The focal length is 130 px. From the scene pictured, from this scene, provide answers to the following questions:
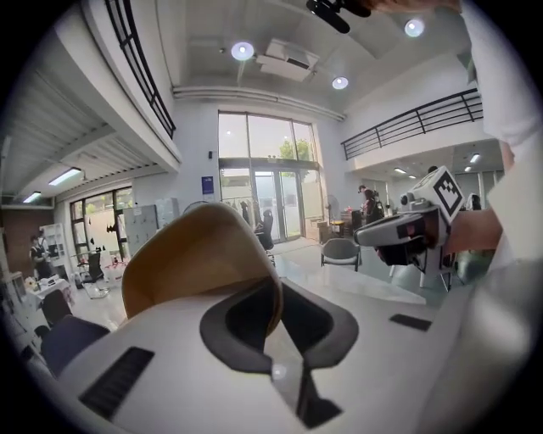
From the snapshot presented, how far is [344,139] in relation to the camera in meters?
4.484

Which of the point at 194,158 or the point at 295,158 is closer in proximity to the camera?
the point at 194,158

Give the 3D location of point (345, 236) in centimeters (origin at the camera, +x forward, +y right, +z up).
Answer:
(406.4, 245.4, -68.5)

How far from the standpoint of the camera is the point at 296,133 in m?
4.296

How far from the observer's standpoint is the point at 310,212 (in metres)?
4.423

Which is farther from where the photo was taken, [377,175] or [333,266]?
[377,175]

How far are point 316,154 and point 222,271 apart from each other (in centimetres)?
528.6

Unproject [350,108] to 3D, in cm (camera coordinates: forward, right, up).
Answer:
(388.9, 314.9, 444.3)

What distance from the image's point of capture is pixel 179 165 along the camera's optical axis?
8.956 ft

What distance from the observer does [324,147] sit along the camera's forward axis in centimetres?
433.7

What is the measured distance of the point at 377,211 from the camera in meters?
3.346

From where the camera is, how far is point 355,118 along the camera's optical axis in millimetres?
3822

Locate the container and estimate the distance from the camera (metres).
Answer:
(195, 254), 0.129 metres

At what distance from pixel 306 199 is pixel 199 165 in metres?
3.478

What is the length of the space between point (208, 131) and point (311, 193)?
152.03 inches

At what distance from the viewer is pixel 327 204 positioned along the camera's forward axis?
4.358 metres

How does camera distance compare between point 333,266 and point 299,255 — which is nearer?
point 333,266

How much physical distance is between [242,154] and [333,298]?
400.2 centimetres
